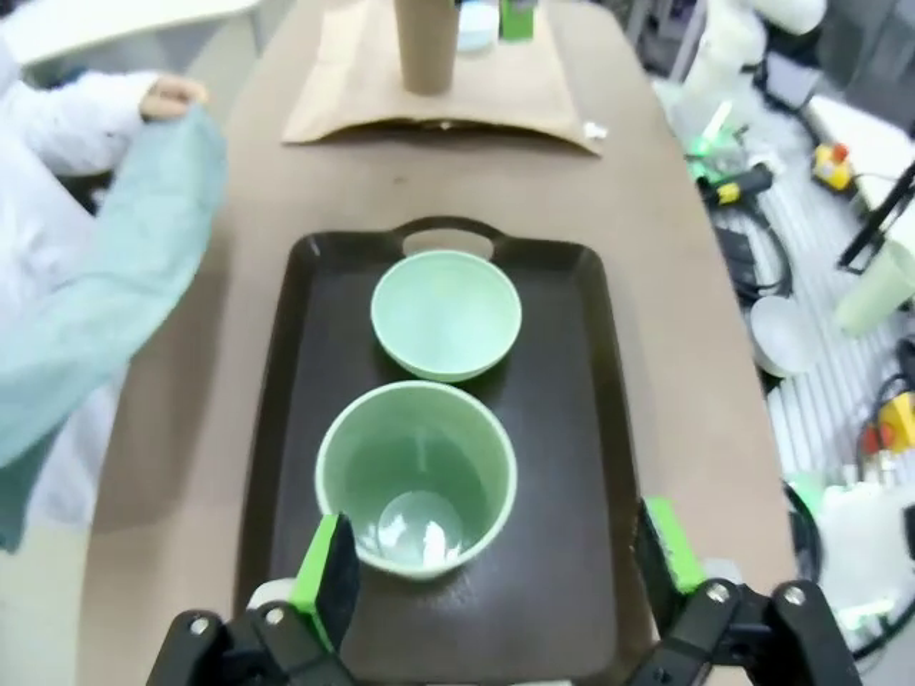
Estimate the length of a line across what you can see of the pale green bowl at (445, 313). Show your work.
Real size ~ 11.4 cm
Opposite edges: (371, 316), (522, 316)
Size in pixels = 522 - 371 = 151 px
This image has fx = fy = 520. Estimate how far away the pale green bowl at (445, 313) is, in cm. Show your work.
Depth = focal length * real size / size in pixels = 520 * 11.4 / 151 = 39.3 cm
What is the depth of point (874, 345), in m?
0.663
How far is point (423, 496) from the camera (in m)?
0.365
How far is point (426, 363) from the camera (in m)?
0.412
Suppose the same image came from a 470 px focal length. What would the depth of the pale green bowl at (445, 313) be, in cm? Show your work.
Depth = focal length * real size / size in pixels = 470 * 11.4 / 151 = 35.5 cm
